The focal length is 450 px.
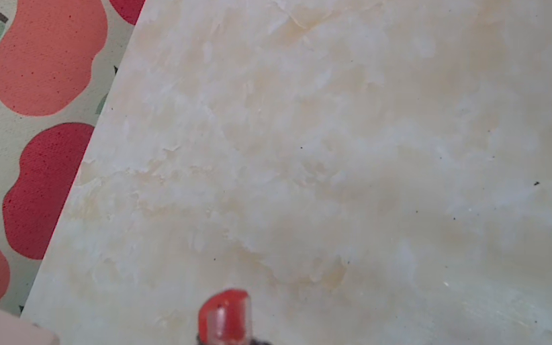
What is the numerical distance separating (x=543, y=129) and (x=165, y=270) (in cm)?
32.2

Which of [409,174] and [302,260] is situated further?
[302,260]

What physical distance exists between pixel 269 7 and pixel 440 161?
0.219 m

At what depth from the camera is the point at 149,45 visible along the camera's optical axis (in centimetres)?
53.0

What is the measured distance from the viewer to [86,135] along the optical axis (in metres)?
0.620

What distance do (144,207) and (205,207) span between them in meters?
0.087

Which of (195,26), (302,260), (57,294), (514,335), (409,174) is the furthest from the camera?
(57,294)

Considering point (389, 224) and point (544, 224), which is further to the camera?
point (389, 224)

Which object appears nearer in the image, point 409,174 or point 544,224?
point 544,224

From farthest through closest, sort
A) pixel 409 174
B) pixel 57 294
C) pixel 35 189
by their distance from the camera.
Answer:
pixel 35 189 → pixel 57 294 → pixel 409 174

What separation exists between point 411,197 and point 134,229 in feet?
0.937

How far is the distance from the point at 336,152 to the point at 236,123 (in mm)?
110

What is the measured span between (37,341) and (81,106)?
54.7 centimetres

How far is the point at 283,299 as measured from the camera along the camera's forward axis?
1.174 ft

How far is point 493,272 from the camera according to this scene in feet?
0.940

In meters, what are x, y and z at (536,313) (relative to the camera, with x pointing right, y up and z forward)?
(0.139, -0.069, 0.272)

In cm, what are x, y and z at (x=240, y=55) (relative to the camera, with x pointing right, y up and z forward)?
(-3.7, 11.2, 44.1)

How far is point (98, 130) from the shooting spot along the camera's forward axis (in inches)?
21.71

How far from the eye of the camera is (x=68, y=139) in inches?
23.55

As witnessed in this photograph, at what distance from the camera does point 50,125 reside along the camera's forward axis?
1.883 ft

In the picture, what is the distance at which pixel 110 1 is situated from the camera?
591 mm

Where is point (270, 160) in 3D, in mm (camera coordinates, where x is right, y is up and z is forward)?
(-7, 12, 392)

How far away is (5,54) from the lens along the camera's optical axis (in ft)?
1.654
